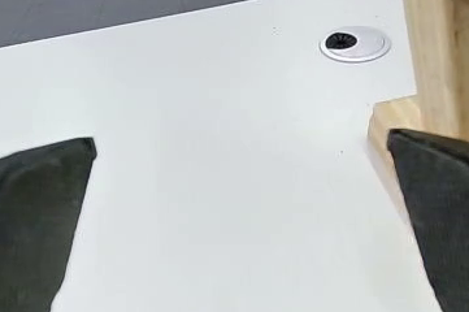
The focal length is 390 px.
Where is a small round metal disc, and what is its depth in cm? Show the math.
Location: (352, 44)
Edge pixels: (320, 44), (390, 44)
Span in pixels = 390 - 320 = 70 px
True span ~ 6.1 cm
Distance = focal length * true span / span in pixels = 390 * 6.1 / 70 = 34.0 cm
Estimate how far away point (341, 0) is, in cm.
43.1
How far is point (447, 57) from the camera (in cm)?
13.9
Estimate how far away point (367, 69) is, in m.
0.330
